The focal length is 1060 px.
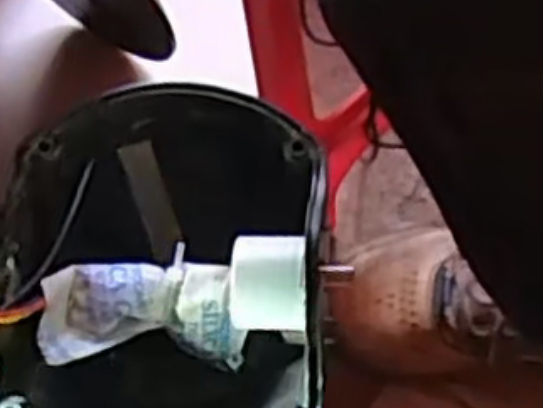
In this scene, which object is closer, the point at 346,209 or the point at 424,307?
the point at 424,307

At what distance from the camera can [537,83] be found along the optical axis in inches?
14.53

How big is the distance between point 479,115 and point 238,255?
154mm

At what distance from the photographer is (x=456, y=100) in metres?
0.387

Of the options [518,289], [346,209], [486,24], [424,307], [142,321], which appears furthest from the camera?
[346,209]

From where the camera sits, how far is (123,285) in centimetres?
29.3

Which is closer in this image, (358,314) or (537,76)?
(537,76)

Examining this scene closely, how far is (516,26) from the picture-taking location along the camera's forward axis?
0.356 metres

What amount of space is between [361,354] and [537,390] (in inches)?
5.03

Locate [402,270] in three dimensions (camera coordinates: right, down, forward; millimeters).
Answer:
(92, 47, 743)

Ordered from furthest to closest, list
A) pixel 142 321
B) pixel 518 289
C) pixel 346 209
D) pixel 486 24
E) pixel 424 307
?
pixel 346 209, pixel 424 307, pixel 518 289, pixel 486 24, pixel 142 321

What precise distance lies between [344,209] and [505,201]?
313 mm

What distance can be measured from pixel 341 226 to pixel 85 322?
20.48 inches

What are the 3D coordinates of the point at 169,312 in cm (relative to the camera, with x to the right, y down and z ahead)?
(-2.8, 3.0, 29.8)

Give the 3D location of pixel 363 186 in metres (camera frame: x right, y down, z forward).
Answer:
(0.071, -0.014, 0.818)

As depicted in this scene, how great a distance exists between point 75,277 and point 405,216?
0.545 m

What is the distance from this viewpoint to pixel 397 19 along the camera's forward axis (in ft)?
1.195

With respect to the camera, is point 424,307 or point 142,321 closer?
point 142,321

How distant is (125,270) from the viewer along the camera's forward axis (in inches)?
11.64

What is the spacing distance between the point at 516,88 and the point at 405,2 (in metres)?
0.052

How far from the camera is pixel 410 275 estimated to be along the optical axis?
74.0cm

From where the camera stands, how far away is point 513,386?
2.475ft

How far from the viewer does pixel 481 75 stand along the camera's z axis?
14.53 inches
